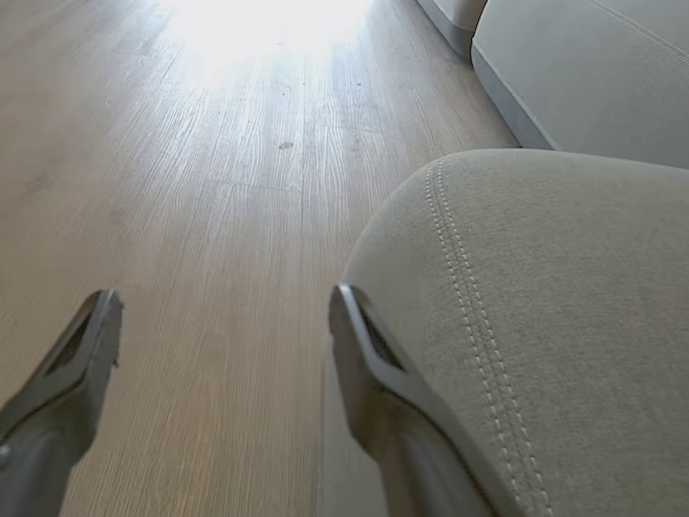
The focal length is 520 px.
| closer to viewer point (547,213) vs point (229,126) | point (547,213) |
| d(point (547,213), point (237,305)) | 0.435 meters |
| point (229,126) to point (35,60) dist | 0.558 meters |
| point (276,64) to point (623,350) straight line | 1.229 meters |
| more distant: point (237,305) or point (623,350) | point (237,305) |
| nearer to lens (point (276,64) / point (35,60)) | point (35,60) |
